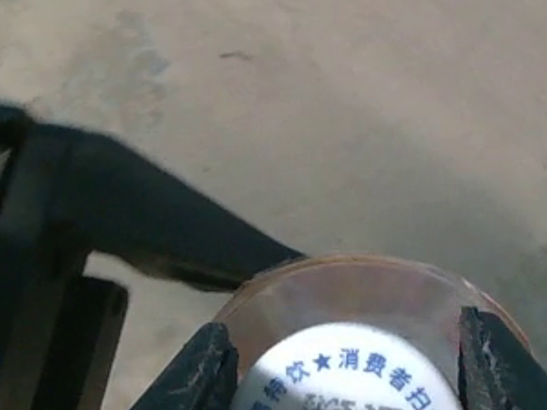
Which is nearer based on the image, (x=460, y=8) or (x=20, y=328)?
(x=20, y=328)

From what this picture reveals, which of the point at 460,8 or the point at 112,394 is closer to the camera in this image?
the point at 112,394

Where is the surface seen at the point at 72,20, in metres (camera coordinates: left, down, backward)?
(0.148, -0.136, -0.529)

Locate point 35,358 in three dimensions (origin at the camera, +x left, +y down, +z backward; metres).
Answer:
(0.046, 0.030, -0.150)

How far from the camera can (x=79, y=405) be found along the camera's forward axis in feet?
0.588

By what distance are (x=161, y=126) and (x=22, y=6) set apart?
17.3cm

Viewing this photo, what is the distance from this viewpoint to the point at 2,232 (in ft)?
0.465

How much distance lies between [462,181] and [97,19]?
29.2 cm

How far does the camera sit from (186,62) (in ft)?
1.619

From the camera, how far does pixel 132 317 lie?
15.63 inches

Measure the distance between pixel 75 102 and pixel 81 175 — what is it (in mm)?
357

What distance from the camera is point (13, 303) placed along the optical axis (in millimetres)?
138

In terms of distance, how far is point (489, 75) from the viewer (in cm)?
45.8

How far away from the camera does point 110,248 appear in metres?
0.153

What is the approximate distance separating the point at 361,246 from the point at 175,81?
17.7 centimetres

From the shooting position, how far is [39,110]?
0.485 m

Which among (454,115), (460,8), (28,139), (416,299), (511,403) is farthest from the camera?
(460,8)

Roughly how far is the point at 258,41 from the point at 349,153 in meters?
0.118

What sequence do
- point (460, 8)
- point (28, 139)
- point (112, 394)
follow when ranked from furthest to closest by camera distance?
point (460, 8)
point (112, 394)
point (28, 139)

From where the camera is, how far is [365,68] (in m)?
0.473

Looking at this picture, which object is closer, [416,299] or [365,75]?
[416,299]

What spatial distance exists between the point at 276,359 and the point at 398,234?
329 mm

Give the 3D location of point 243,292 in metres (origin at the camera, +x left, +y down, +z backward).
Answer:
(0.005, 0.016, -0.135)
